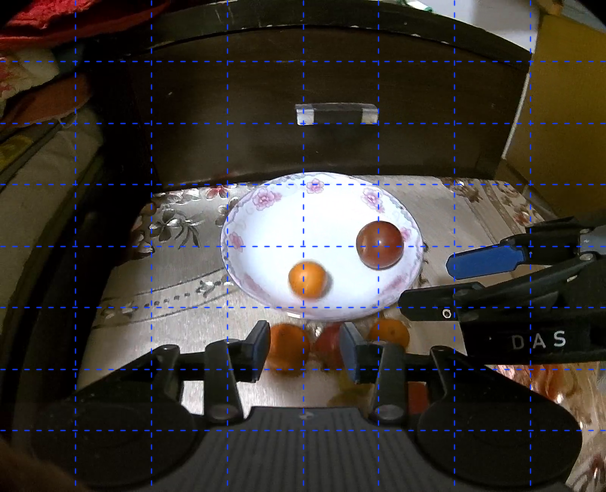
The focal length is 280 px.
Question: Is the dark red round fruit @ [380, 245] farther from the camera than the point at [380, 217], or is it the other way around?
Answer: The point at [380, 217].

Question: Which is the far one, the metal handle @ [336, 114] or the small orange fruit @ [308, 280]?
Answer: The metal handle.

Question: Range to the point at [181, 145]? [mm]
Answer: Approx. 294 mm.

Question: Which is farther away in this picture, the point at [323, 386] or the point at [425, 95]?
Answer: The point at [425, 95].

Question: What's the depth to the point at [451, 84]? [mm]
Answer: Approx. 256 mm.

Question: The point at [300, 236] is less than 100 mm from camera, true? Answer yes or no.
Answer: No.

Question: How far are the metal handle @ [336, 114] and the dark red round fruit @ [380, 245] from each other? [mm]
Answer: Approx. 153 mm.

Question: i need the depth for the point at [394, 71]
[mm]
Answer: Approx. 248 mm.

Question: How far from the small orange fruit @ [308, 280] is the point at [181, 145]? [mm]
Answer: Approx. 226 mm.

